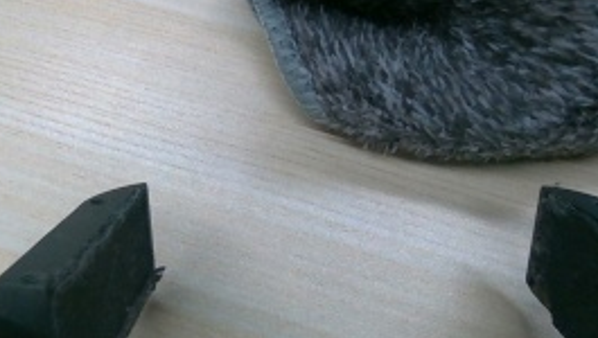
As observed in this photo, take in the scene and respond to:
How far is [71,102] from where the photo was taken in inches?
5.06

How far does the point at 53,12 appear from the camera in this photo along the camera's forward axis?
0.478ft

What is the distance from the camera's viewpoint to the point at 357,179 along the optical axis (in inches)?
4.70

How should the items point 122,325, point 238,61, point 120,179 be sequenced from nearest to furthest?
point 122,325
point 120,179
point 238,61

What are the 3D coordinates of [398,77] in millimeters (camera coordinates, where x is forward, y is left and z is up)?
(110, -22, 20)

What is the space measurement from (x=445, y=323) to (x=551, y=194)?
0.117 feet

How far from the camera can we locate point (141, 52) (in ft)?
0.454

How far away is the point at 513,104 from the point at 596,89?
0.61 inches

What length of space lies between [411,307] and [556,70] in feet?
0.186

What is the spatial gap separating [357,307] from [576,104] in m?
0.061

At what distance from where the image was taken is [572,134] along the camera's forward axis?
0.104 m

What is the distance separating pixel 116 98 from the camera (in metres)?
0.130

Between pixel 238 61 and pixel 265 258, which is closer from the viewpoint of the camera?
pixel 265 258

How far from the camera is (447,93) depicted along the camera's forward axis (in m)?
0.108

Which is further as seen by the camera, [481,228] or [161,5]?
[161,5]

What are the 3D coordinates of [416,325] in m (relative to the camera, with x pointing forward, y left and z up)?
(0.101, -0.024, -0.033)

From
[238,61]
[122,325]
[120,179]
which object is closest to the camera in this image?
[122,325]

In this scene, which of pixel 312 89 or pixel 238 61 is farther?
pixel 238 61

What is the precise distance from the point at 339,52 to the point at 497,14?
3.5 centimetres

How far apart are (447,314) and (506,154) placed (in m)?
0.039

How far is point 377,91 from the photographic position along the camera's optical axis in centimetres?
11.0

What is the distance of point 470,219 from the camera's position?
0.376 feet

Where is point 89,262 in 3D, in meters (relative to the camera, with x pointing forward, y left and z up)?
(0.065, 0.028, -0.012)
